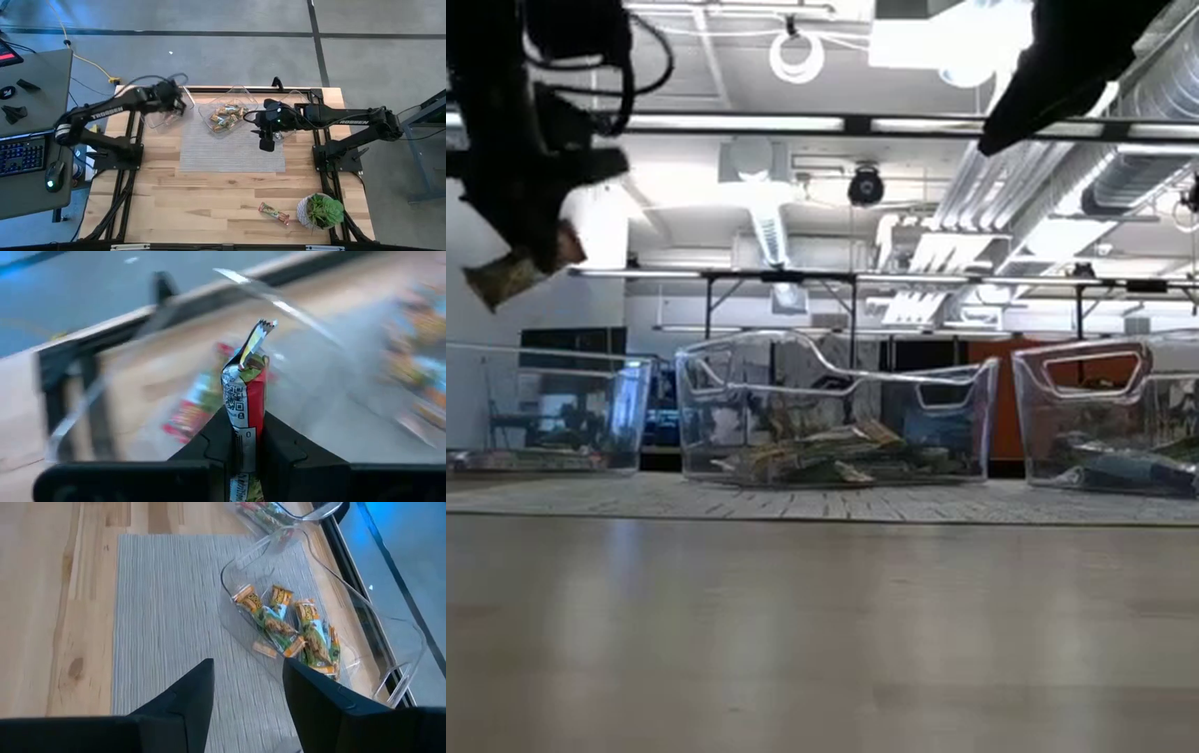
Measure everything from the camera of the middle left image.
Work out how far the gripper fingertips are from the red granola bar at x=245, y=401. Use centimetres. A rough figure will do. I'd put it at 4 cm.
